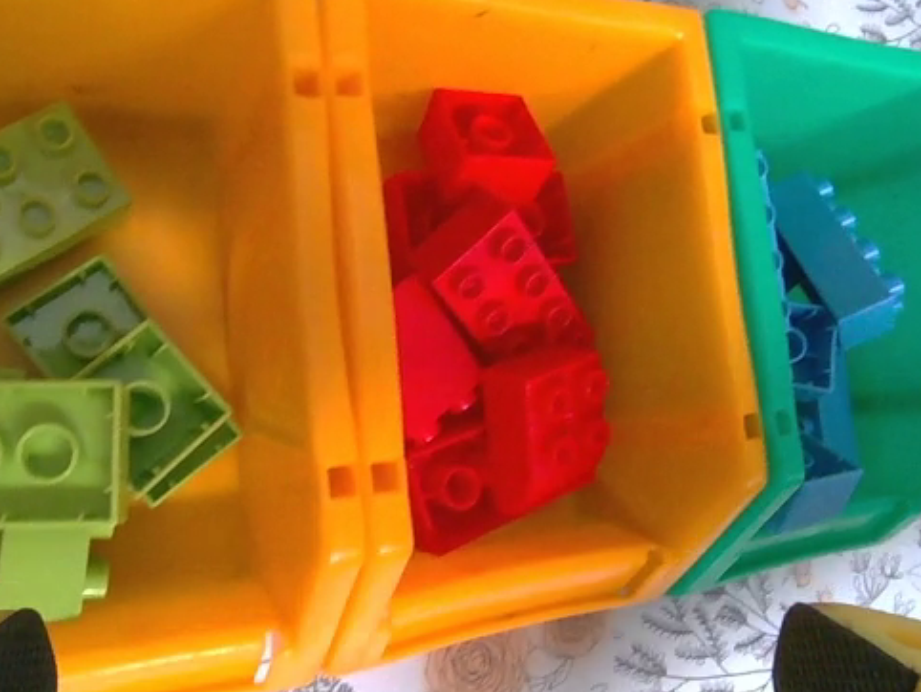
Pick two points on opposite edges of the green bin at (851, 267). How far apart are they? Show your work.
True size ≈ 18.1 cm
Opposite edges: (833, 552), (867, 43)
Size in the image = √((867 − 833)² + (552 − 43)²) = 510 px
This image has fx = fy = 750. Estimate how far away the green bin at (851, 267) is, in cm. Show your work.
Depth = focal length × true size ÷ size in the image = 750 × 18.1 ÷ 510 = 26.6 cm
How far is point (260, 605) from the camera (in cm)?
19.3
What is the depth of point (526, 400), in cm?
20.9
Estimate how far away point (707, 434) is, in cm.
21.5
